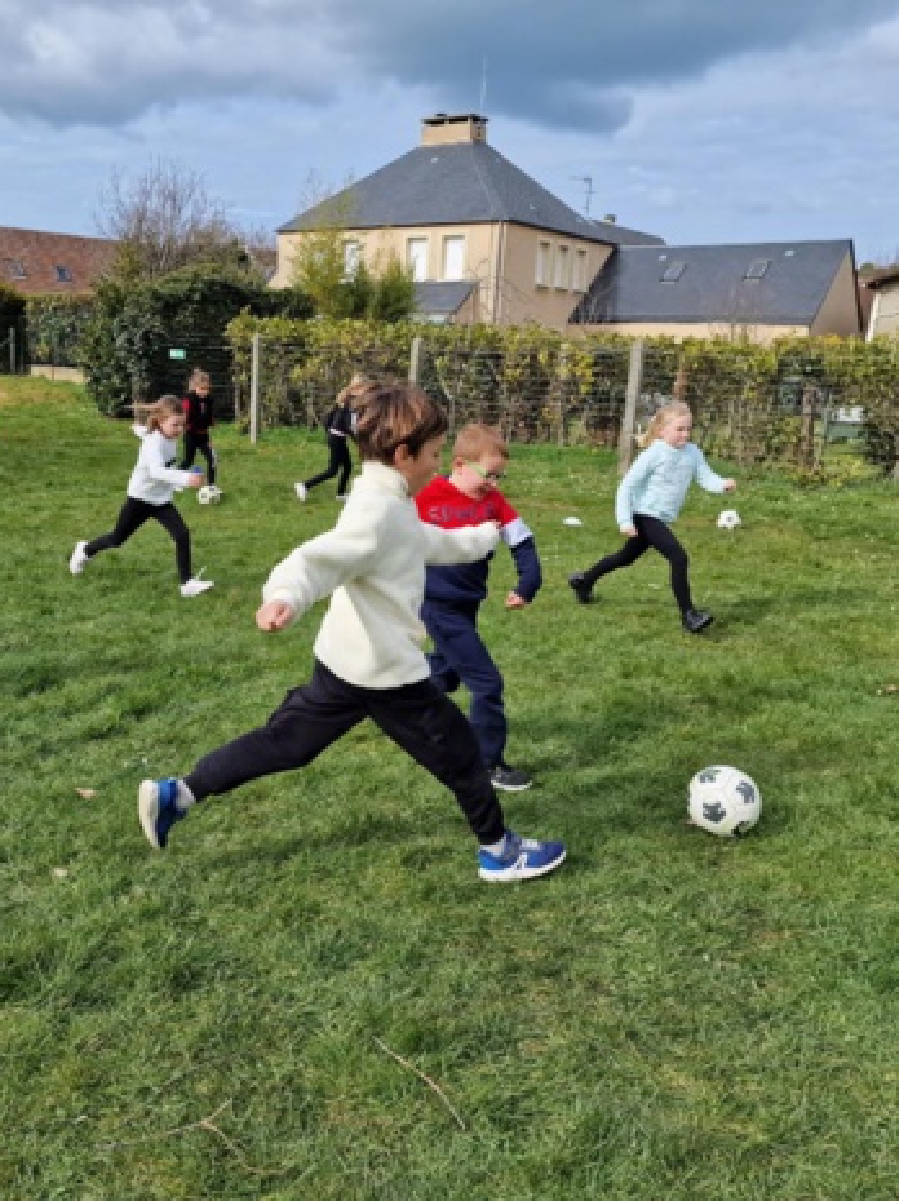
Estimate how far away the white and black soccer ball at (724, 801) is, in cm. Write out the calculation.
Endpoints: (687, 801), (762, 801)
Actual span ≈ 30.0 cm
Apparent span = 762 - 687 = 75 px
Focal length ≈ 1060 px
Depth = focal length × actual span / apparent span = 1060 × 30.0 / 75 = 424.0 cm
